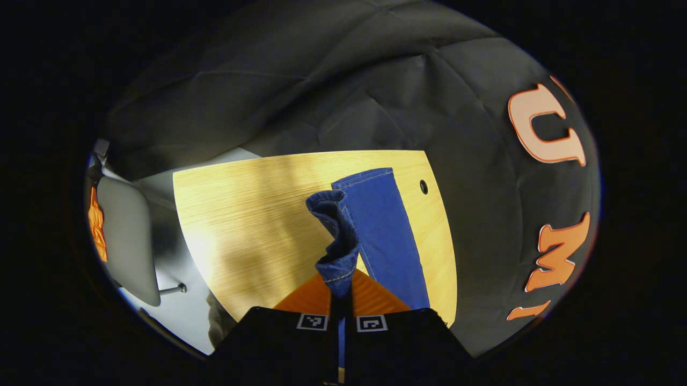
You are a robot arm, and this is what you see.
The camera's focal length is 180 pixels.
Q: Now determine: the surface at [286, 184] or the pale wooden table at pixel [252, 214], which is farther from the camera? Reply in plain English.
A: I think the surface at [286, 184].
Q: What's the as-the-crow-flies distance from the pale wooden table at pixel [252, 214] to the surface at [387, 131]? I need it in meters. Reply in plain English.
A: roughly 0.69 m
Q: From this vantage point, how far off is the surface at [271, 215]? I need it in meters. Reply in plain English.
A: Estimated at 0.21 m.
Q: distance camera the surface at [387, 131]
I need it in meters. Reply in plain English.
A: Maybe 0.69 m.
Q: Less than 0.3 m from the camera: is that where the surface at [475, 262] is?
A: Nope.
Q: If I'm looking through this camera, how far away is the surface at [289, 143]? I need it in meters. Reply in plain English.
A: Somewhere near 0.98 m.
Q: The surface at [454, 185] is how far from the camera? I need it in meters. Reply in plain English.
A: The surface at [454, 185] sits about 0.58 m away.
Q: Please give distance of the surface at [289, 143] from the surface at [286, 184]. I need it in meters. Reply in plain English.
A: Straight line: 0.85 m.
